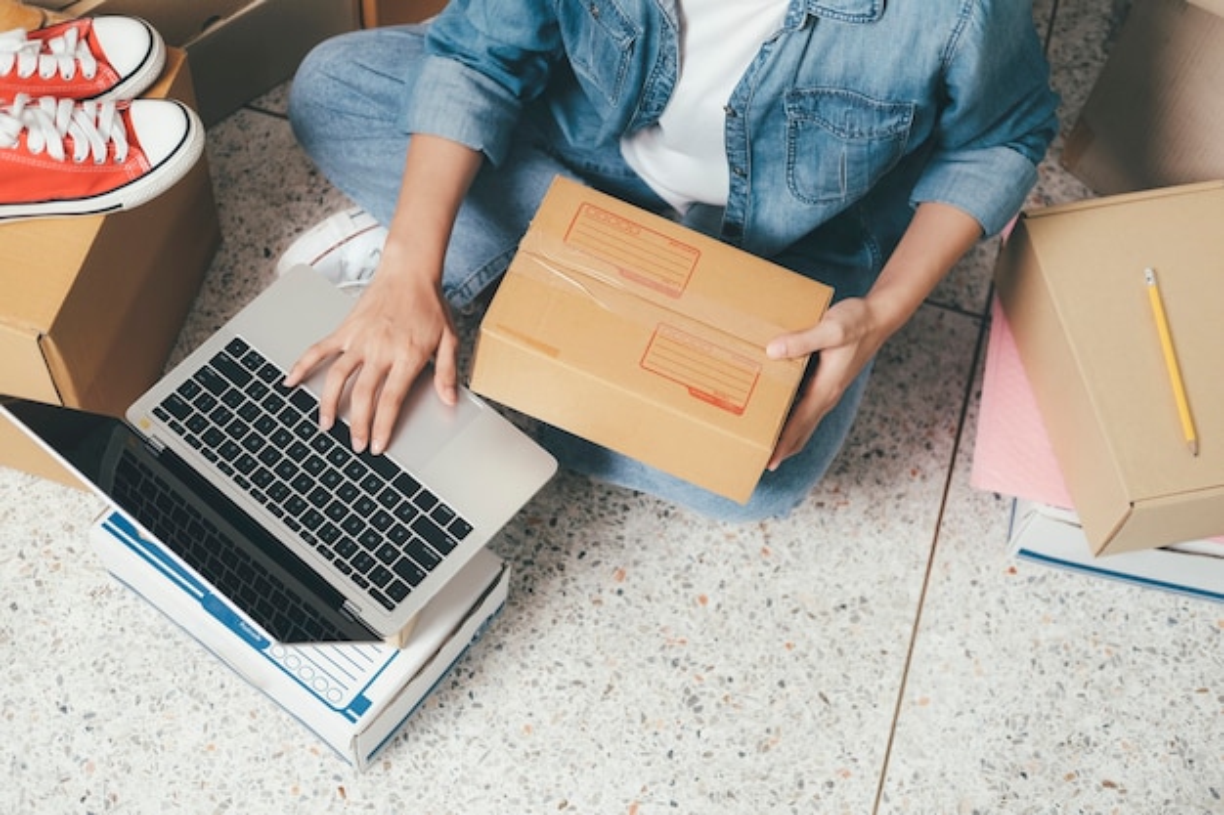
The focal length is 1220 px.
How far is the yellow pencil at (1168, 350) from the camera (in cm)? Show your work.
Edges: (1147, 267), (1196, 455)
Real span across the line of sight ≈ 17.1 cm
Span in pixels = √((1196 − 1147)² + (455 − 267)²) = 194 px
Distance = focal length × real span / span in pixels = 1220 × 17.1 / 194 = 107.5 cm
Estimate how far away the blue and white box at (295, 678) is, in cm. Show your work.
Edges: (105, 512), (391, 739)
Real span across the line of sight ≈ 31.2 cm
Span in pixels = √((391 − 105)² + (739 − 512)²) = 365 px
Distance = focal length × real span / span in pixels = 1220 × 31.2 / 365 = 104.3 cm
